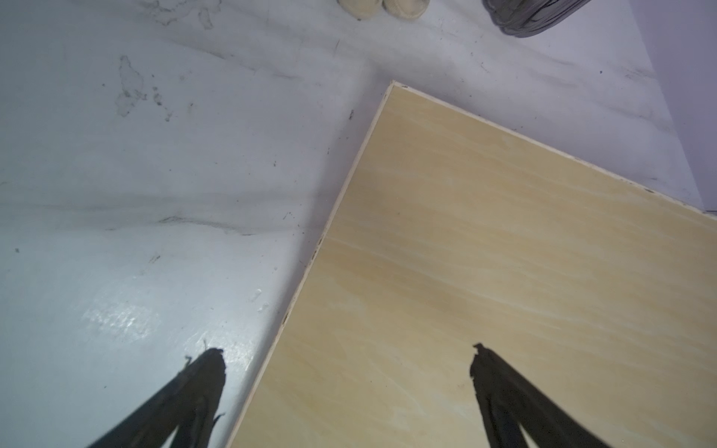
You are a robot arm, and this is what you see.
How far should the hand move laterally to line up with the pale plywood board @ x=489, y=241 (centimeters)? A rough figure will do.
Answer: 9 centimeters right
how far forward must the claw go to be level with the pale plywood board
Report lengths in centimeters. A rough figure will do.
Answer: 9 centimeters
